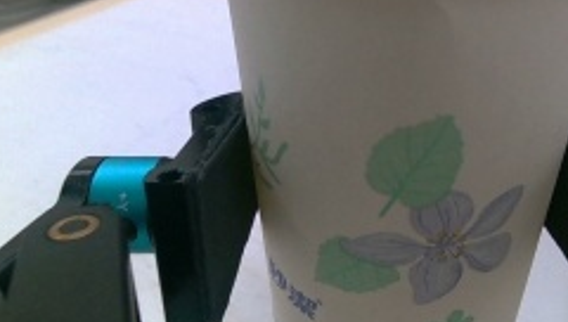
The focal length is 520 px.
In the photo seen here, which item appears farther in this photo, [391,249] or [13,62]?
[13,62]

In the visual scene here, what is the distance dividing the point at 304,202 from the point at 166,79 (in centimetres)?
37.4

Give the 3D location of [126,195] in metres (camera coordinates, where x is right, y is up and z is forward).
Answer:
(-0.023, -0.005, 0.081)

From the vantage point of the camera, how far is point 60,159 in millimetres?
342

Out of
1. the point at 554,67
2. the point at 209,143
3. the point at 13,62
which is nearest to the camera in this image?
the point at 554,67

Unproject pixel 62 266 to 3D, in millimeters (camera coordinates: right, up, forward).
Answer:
(-25, -12, 64)

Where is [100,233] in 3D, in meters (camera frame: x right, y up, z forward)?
(-0.023, -0.009, 0.069)

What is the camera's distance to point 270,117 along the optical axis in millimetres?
75

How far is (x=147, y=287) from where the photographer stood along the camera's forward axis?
257mm

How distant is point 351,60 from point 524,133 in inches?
1.02

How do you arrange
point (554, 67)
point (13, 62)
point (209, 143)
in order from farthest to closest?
point (13, 62) → point (209, 143) → point (554, 67)

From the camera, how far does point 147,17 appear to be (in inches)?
21.26

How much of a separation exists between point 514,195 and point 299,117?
0.033 meters

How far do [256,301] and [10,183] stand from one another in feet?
0.567

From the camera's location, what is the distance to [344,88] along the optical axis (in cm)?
6.3

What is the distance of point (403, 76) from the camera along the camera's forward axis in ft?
0.196

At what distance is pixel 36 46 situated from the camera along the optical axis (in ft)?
1.582

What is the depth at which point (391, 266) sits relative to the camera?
7.6 cm

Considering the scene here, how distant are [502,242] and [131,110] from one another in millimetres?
350

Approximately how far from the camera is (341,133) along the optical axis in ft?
0.219

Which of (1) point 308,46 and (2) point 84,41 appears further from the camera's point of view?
(2) point 84,41

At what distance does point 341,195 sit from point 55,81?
40.7cm
